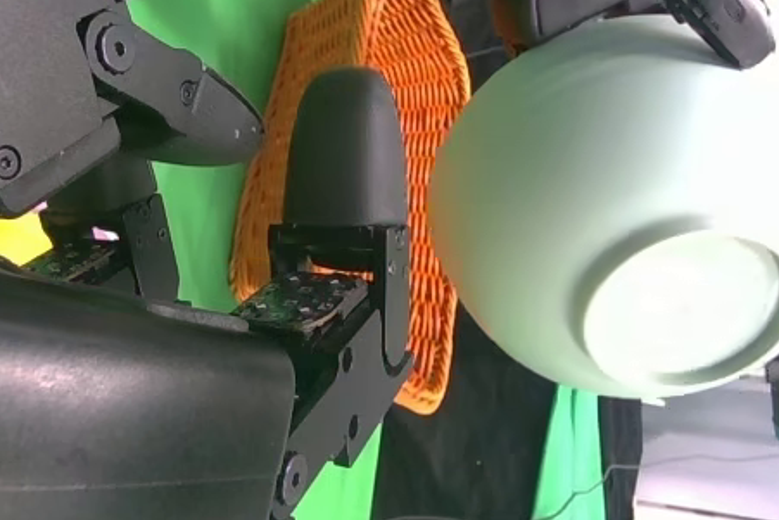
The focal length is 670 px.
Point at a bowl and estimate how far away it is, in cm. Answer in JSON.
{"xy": [626, 228], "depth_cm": 26.9}
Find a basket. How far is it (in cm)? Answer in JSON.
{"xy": [424, 73], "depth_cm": 55.0}
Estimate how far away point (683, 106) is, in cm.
27.4
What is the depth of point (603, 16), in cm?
33.5
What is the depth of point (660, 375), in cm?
30.1
